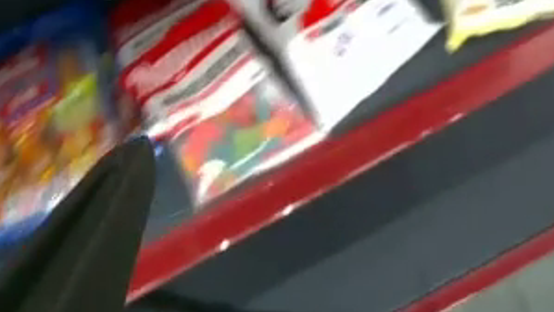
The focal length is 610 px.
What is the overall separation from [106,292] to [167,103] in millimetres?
469

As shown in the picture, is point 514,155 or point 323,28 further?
point 514,155

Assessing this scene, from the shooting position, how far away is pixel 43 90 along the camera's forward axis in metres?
0.62

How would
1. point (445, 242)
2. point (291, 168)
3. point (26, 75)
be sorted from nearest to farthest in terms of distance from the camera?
point (291, 168)
point (26, 75)
point (445, 242)

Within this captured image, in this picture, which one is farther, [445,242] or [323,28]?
[445,242]

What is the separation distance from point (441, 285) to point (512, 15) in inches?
17.54

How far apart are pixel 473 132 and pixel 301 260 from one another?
32.6 cm

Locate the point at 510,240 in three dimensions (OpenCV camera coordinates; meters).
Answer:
(0.331, 0.120, 0.833)

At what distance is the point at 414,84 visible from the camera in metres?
0.53

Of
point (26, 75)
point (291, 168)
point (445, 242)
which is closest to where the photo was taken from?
point (291, 168)

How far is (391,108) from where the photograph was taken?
53.2 cm

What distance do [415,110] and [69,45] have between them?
35.0 centimetres

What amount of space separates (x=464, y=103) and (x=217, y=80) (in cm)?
22.1

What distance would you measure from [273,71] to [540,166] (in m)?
0.50

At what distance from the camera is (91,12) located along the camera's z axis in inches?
26.52

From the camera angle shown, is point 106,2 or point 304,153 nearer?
point 304,153

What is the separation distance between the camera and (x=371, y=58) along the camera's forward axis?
1.766 feet

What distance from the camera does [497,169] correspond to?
34.63 inches

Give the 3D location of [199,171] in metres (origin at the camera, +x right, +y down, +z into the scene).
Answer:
(-0.066, 0.015, 0.547)

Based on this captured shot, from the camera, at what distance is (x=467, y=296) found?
858 mm

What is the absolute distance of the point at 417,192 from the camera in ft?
2.96

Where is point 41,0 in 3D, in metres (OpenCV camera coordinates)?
(-0.240, -0.158, 0.675)

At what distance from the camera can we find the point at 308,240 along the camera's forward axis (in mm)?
920
